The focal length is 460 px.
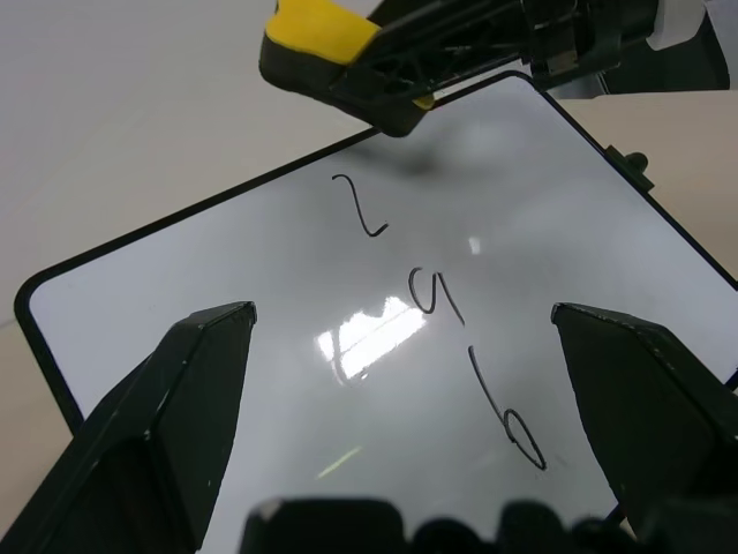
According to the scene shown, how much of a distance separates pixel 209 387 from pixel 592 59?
0.153 m

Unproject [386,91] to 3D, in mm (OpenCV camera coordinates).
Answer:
(7, -65, 157)

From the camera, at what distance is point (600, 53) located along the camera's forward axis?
0.485ft

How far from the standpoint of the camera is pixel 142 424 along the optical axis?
60 millimetres

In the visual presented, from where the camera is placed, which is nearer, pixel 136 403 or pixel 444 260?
pixel 136 403

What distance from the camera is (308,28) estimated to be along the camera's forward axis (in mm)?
145

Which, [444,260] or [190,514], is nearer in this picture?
[190,514]

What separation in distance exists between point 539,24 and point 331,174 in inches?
5.61

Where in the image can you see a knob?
(634,163)

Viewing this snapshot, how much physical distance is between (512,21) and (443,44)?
21 millimetres

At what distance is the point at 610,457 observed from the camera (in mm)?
82

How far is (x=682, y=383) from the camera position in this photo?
66 millimetres

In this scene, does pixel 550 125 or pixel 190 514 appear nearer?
pixel 190 514

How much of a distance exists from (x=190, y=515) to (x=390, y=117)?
0.474 ft

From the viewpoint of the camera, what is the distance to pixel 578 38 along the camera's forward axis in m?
0.144

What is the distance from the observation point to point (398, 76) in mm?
152

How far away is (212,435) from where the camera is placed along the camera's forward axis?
0.249 ft

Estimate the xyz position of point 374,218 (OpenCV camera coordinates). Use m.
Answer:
(0.004, -0.034, 0.250)
